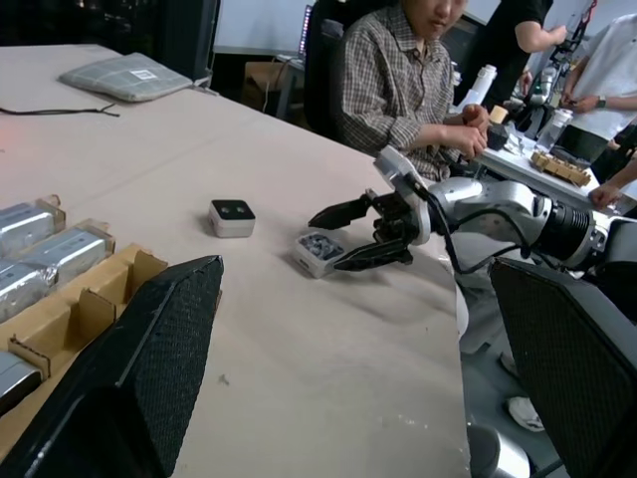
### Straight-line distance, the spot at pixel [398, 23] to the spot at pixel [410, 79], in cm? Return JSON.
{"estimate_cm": 13}

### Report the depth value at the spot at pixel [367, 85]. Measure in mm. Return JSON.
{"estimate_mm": 957}

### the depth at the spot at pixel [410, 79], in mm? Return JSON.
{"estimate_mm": 991}

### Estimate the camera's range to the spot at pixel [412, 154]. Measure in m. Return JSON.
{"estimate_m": 1.04}

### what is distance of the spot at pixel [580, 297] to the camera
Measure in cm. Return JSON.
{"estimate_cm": 7}

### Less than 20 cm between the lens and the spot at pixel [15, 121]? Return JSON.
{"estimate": false}

